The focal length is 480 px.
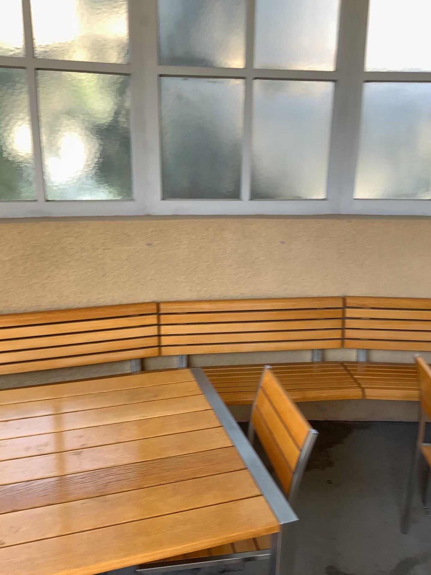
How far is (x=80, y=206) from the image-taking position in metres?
2.54

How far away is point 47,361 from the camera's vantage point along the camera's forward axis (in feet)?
8.22

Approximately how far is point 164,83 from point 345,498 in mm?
2323

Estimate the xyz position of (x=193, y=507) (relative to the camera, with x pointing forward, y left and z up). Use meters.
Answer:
(1.22, 0.05, -0.58)

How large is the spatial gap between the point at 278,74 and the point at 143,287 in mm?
1392

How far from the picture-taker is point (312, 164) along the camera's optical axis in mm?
2799

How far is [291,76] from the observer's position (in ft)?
8.68

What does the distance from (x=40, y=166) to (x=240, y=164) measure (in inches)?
43.0

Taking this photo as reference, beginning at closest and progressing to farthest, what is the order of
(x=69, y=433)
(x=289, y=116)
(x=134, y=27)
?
(x=69, y=433)
(x=134, y=27)
(x=289, y=116)

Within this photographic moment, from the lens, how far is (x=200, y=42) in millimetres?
2576

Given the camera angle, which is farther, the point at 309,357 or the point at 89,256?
the point at 309,357

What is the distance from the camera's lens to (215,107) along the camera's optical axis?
2.66 m

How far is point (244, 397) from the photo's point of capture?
2.33 metres

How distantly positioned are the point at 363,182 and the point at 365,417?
144 centimetres

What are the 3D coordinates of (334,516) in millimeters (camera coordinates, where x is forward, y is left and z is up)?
(2191, -549, -1077)

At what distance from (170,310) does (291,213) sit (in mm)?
871

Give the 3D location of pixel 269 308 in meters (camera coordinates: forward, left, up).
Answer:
(2.73, -0.31, -0.15)

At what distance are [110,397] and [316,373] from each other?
1.27m

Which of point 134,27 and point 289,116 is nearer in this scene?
point 134,27

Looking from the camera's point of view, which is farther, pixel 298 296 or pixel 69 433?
pixel 298 296

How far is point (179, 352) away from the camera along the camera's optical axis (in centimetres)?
269

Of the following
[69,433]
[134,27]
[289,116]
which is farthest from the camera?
[289,116]

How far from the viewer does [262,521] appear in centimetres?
118
